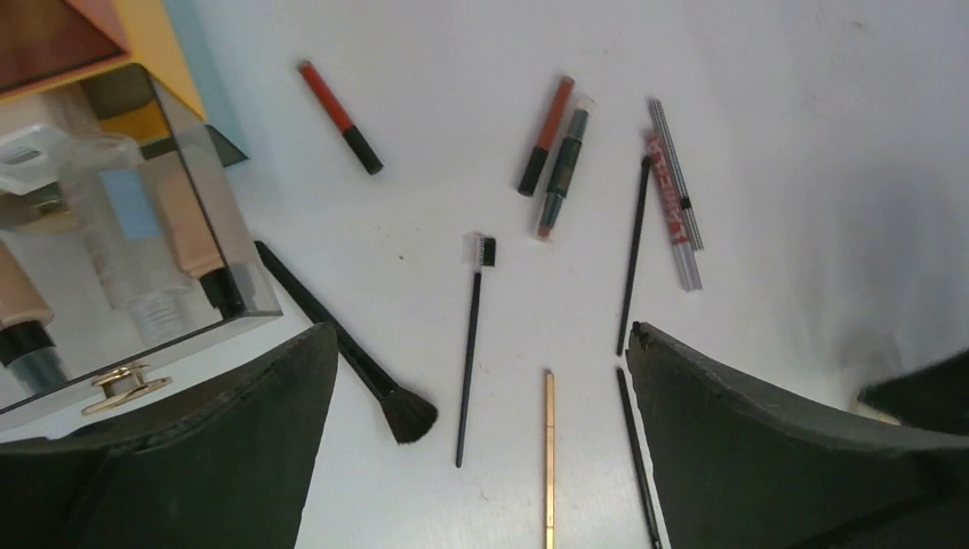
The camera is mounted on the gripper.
- Would the wooden pencil at (550, 459) have to shift left in the image to move horizontally toward the red tube at (339, 114)?
- yes
- After applying np.flipud to the image, which would appear higher, the red tube at (339, 114) or the wooden pencil at (550, 459)?
- the wooden pencil
- If a tracker's offset is estimated x minus true x (rightward positive), and it put the estimate on the wooden pencil at (550, 459) when the truth was the red tube at (339, 114), is the offset positive or negative?
- positive
- Reading the photo as a north-up map, which of the red tube at (339, 114) or the spoolie wand at (471, 344) would you reach first when walking in from its southern edge?
- the spoolie wand
